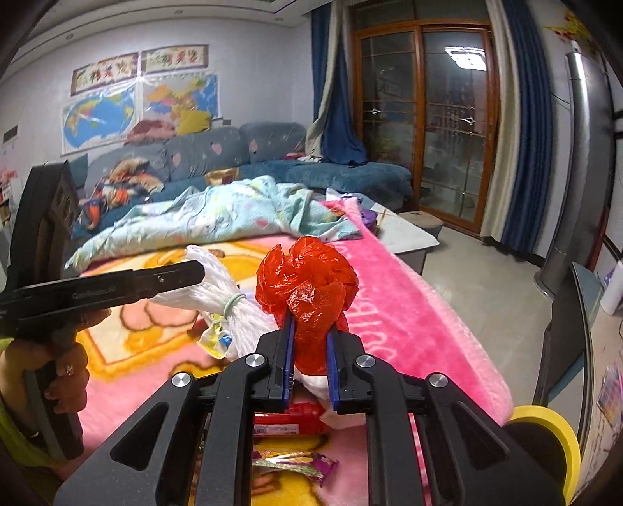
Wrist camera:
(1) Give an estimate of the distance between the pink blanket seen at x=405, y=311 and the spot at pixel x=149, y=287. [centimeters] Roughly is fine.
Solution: Around 33 centimeters.
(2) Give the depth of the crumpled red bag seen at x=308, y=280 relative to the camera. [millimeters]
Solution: The camera is 121 millimeters from the crumpled red bag seen at x=308, y=280.
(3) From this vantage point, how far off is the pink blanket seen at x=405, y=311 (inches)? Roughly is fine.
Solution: The depth is 13 inches.
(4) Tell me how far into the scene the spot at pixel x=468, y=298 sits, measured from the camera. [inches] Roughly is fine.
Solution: 46 inches, roughly.
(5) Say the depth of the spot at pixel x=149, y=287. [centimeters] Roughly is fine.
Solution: It's roughly 13 centimeters from the lens.
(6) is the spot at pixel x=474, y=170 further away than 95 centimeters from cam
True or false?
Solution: True
